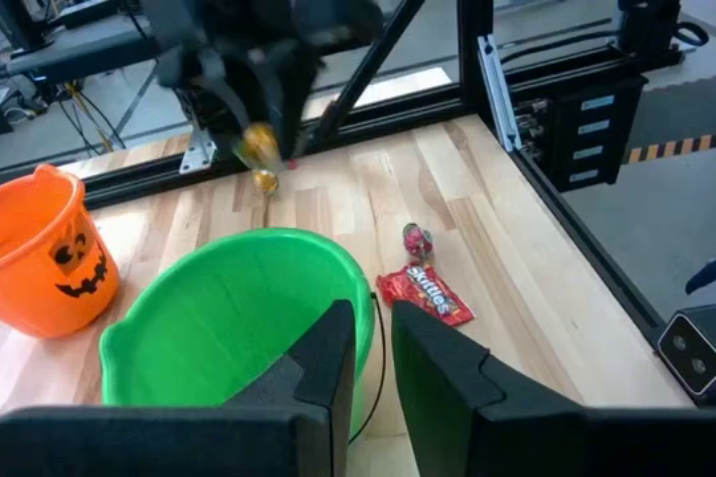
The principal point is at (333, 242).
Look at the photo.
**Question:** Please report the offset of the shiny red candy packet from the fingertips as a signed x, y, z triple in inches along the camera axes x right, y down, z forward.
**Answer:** (2.5, 0.8, 11.4)

